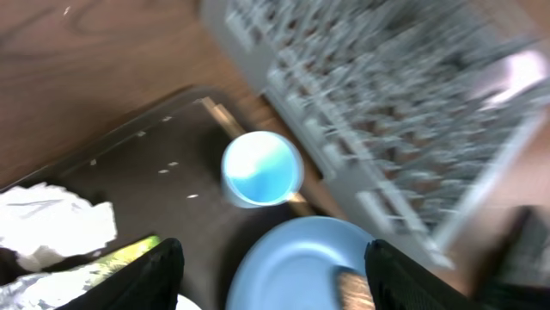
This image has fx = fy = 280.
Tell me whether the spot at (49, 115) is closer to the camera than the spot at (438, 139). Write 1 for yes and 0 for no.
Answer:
1
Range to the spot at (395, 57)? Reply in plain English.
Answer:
From the lens, the spot at (395, 57) is about 50.0 centimetres away.
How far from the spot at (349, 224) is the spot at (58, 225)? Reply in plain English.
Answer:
The distance separating the spot at (58, 225) and the spot at (349, 224) is roughly 30.0 centimetres.
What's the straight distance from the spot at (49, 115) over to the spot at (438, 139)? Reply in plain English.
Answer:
The spot at (438, 139) lies at a distance from the spot at (49, 115) of about 55.1 centimetres.
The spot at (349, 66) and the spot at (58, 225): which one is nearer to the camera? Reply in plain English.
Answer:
Between the spot at (349, 66) and the spot at (58, 225), the one closer to the camera is the spot at (58, 225).
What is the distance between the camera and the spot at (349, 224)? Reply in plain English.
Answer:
The distance between the camera and the spot at (349, 224) comes out to 32.8 centimetres.
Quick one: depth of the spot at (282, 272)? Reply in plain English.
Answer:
The photo places the spot at (282, 272) at a depth of 32.9 centimetres.
